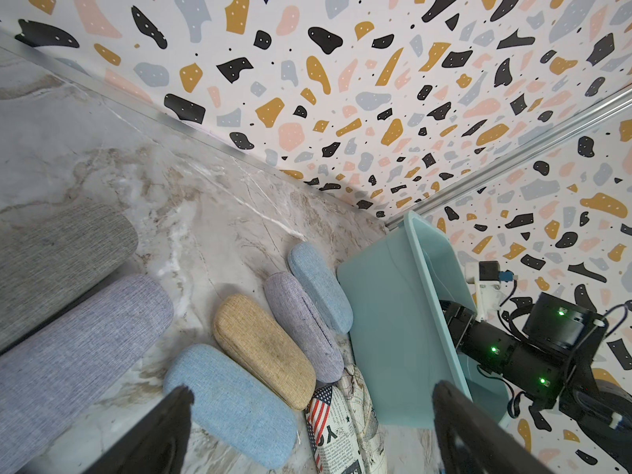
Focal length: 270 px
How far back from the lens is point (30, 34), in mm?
Roughly 284 millimeters from the viewpoint.

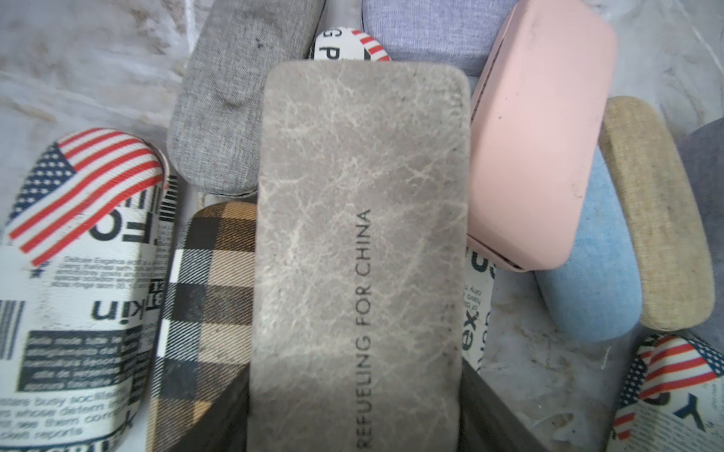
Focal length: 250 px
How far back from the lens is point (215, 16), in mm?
Roughly 147 millimeters from the viewpoint.

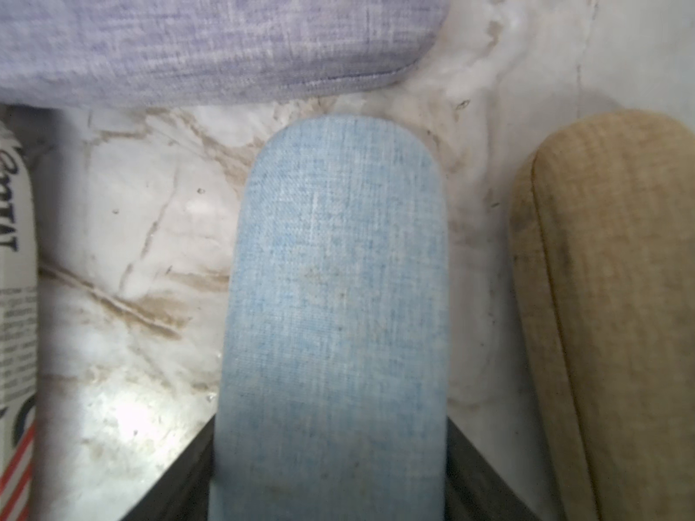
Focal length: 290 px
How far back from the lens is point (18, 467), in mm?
Roughly 78 millimeters from the viewpoint.

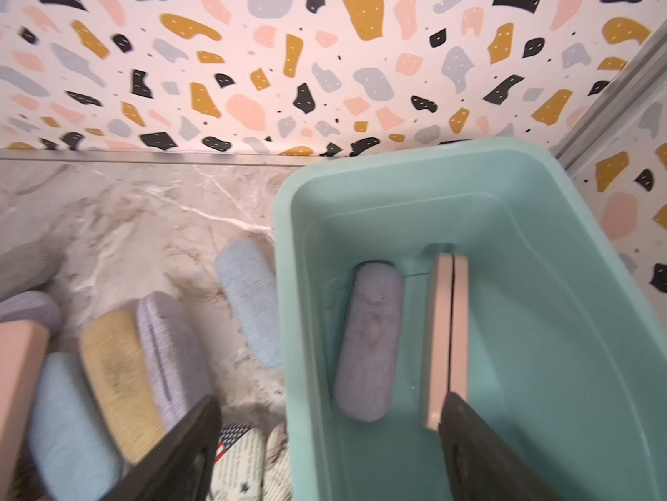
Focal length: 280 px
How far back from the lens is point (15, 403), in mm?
Roughly 263 millimeters from the viewpoint.

